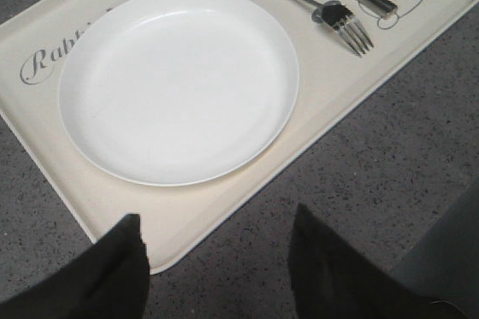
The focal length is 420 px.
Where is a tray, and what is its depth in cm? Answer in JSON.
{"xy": [14, 62], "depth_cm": 36.8}
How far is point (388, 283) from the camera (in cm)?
8.1
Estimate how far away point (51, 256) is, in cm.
28.5
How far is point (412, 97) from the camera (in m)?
0.32
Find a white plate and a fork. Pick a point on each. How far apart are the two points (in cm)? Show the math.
White plate: at (179, 85), depth ≈ 33.8 cm
Fork: at (330, 13), depth ≈ 34.5 cm
Difference across the image ≈ 13.7 cm
Depth difference = 34.5 − 33.8 = 0.7 cm
Distance = √(difference across the image² + depth difference²) = √(13.7² + 0.7²) = 13.7 cm
